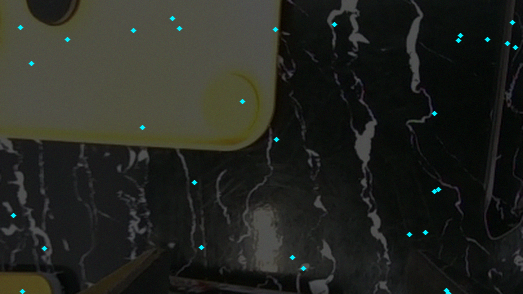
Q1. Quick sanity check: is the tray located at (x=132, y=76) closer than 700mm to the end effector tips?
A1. yes

